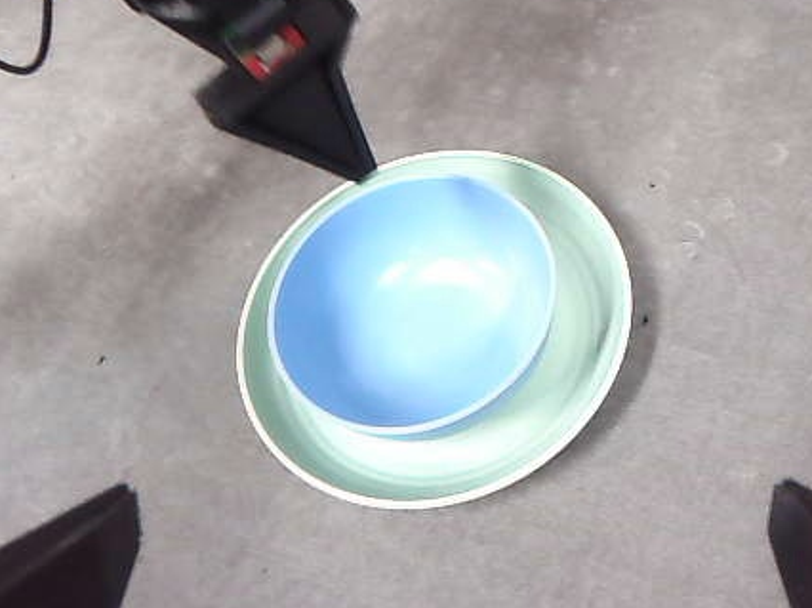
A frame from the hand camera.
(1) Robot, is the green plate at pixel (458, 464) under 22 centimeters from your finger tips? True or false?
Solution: false
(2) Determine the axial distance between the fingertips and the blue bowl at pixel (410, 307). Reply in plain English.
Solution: Looks like 31.6 centimeters.
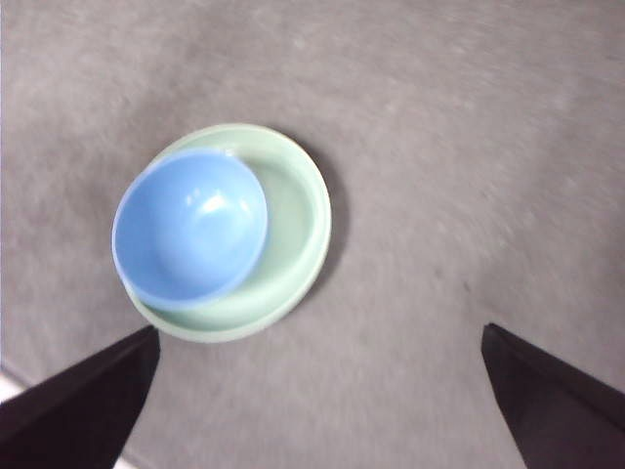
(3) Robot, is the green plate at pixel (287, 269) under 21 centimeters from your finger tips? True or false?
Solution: false
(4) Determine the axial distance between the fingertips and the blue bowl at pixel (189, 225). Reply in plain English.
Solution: Looks like 27.9 centimeters.
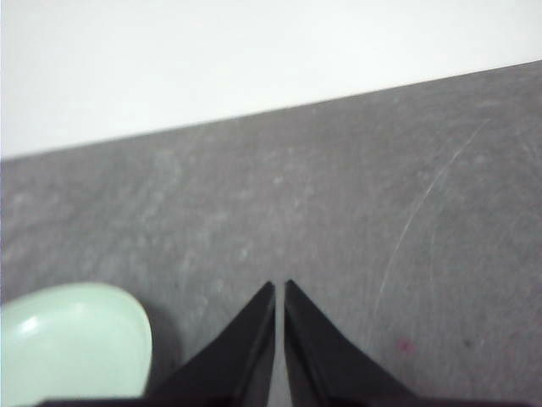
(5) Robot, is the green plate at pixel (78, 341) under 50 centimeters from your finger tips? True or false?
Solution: true
